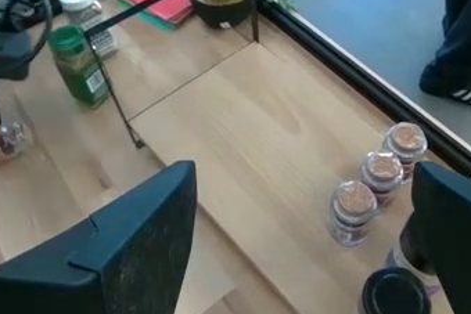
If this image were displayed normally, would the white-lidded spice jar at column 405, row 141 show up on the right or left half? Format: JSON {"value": "right"}
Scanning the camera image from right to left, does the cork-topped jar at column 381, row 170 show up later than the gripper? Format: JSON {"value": "no"}
